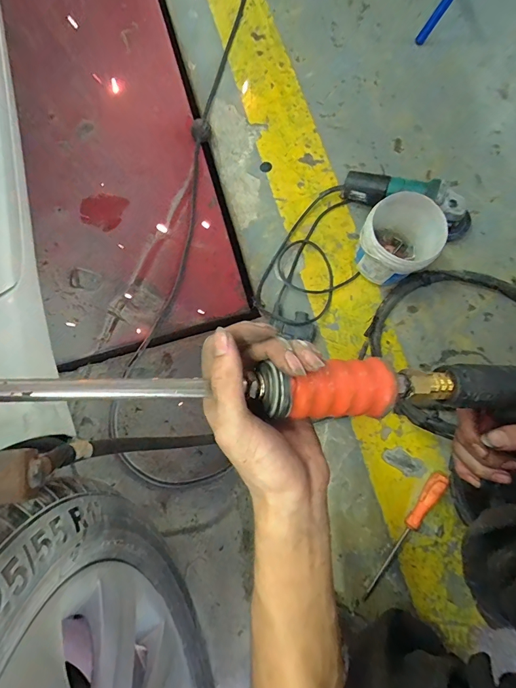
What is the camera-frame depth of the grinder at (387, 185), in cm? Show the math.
Edges: (348, 172), (471, 222)
Actual size across the line of sight ≈ 28.5 cm
Size in the image = √((471 - 348)² + (222 - 172)²) = 133 px
Focal length ≈ 380 px
Depth = focal length · actual size / size in the image = 380 · 28.5 / 133 = 81.4 cm
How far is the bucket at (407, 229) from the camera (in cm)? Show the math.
Edges: (398, 192), (398, 282)
Actual size across the line of sight ≈ 18.0 cm
Size in the image = 282 - 192 = 90 px
Depth = focal length · actual size / size in the image = 380 · 18.0 / 90 = 76.0 cm
